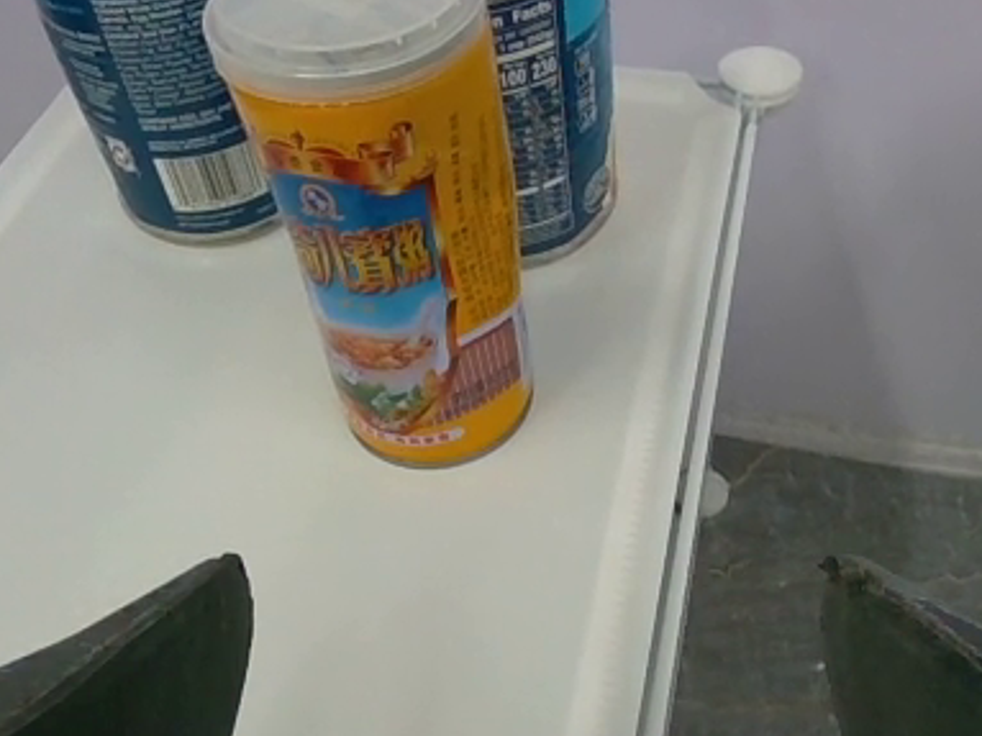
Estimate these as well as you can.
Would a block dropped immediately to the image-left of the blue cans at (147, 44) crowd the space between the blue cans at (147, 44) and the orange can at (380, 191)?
no
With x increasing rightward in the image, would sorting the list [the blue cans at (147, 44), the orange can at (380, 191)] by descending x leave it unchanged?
no
